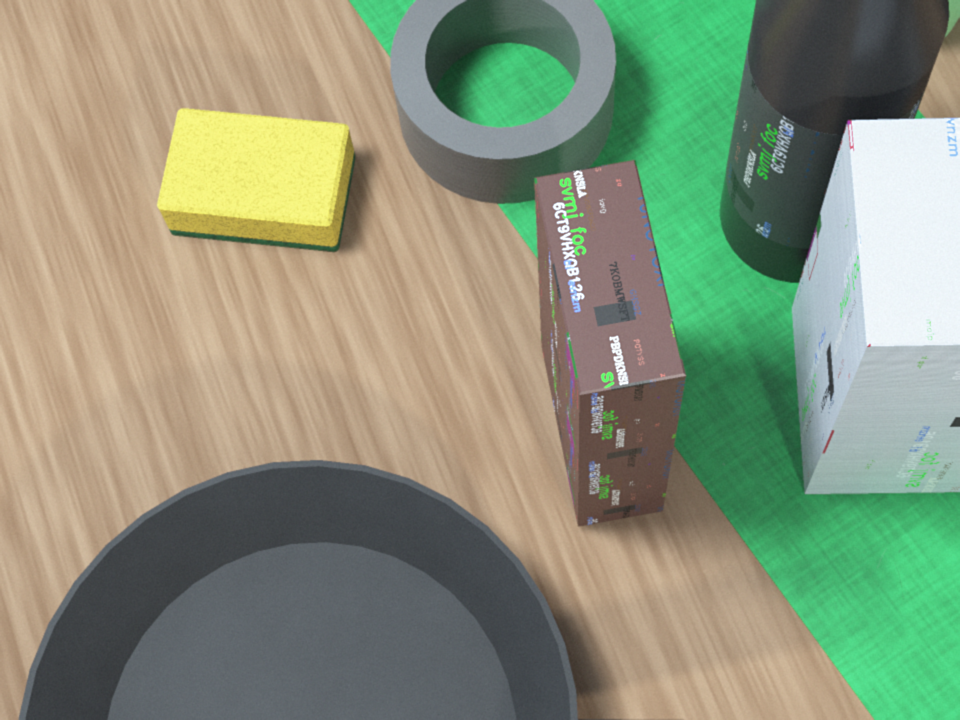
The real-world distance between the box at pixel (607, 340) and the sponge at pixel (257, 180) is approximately 0.26m.
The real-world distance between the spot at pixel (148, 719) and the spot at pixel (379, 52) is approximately 0.36m.
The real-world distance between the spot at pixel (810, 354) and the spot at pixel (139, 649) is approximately 0.33m.
